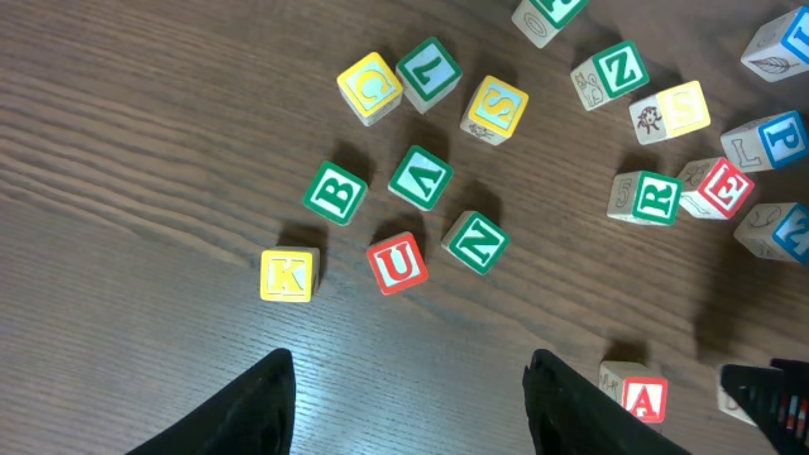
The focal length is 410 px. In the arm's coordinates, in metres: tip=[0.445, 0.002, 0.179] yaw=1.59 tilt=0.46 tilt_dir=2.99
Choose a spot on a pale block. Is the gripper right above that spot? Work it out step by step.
Pale block: at (776, 52)
Going straight down, the gripper lands at: (383, 282)
Gap right in the image ≈ 0.255 m
Gap up in the image ≈ 0.151 m
Image right, in the arm's axes = (cos(yaw), sin(yaw)) = (cos(1.59), sin(1.59)) = (-0.019, 1.000)
Image up, in the arm's axes = (-sin(yaw), cos(yaw)) = (-1.000, -0.019)
Move = gap right × image right + gap up × image up = 0.255 × (-0.019, 1.000) + 0.151 × (-1.000, -0.019) = (-0.156, 0.252) m
Goal = tip + move = (0.445, 0.002) + (-0.156, 0.252) = (0.289, 0.254) m
Distance to move = √((-0.156)² + 0.252²) = 0.296 m
Lined up (within 0.02 m)? 0.296 ≥ 0.02, so no
